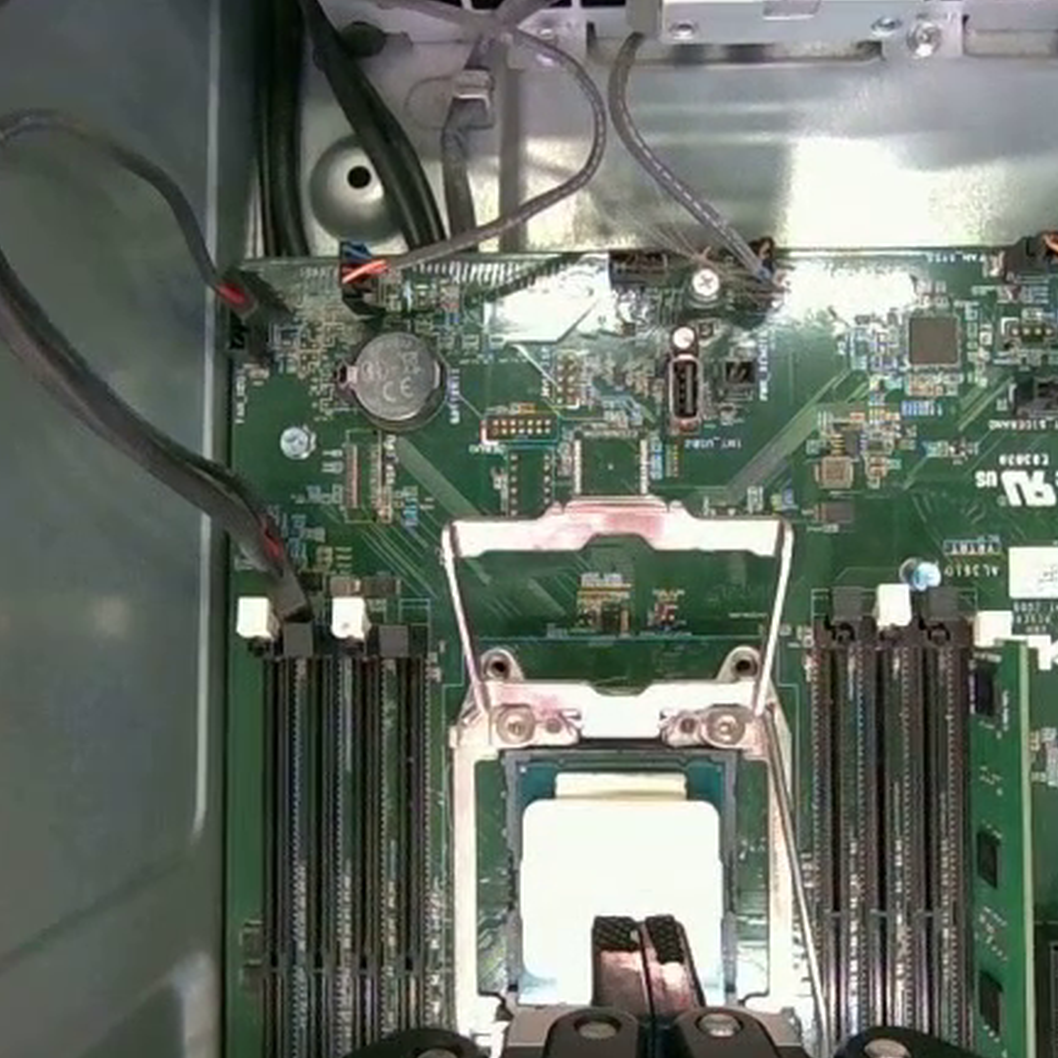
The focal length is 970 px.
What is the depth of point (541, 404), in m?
0.222
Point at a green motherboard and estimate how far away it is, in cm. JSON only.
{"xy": [946, 494], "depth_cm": 21.7}
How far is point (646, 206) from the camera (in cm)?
23.7
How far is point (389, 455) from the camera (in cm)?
22.2
